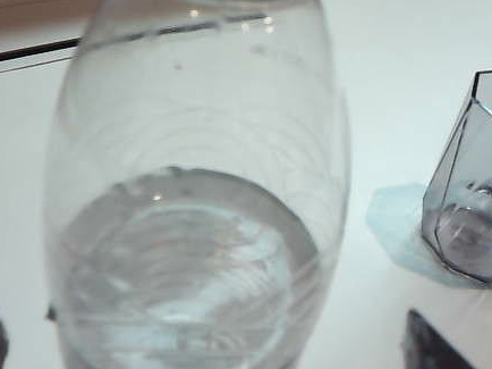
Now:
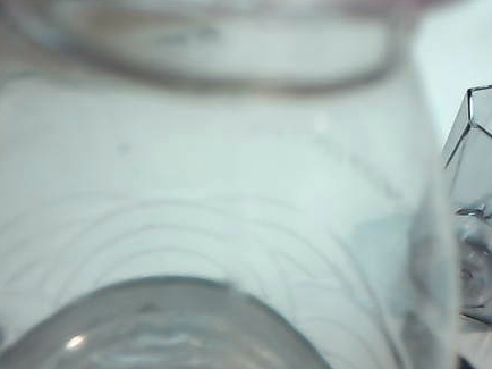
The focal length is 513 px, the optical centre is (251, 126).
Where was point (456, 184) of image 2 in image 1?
[460, 154]
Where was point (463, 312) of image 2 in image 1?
[463, 271]
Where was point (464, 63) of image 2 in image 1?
out of view
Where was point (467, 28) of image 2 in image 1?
out of view
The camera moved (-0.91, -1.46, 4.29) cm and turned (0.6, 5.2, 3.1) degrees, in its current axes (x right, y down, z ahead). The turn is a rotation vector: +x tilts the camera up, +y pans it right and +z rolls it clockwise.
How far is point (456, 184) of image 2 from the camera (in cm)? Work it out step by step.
In image 1: (460, 154)
Lens distortion: small
Corrected for the turn = (460, 154) rotated by (-0.6, -5.2, -3.1) degrees = (409, 149)
Disparity in x = 409 - 456 = -47 px
Pixels from centre = 409 - 251 = 158 px
Depth = (focal length * move right - pixels from centre * move ahead) / disparity = (513 * (-0.91) - 158 * 4.29) / (-47) = (-466.83 - 677.82) / (-47) = -1144.65 / (-47) = 24.4 cm
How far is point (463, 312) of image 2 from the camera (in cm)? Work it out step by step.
In image 1: (463, 271)
Lens distortion: small
Corrected for the turn = (463, 271) rotated by (-0.6, -5.2, -3.1) degrees = (418, 262)
Disparity in y = 262 - 312 = -50 px
Pixels from centre = 262 - 126 = 136 px
Depth = (focal length * move down - pixels from centre * move ahead) / disparity = (513 * (-1.46) - 136 * 4.29) / (-50) = (-748.98 - 583.44) / (-50) = -1332.42 / (-50) = 26.6 cm
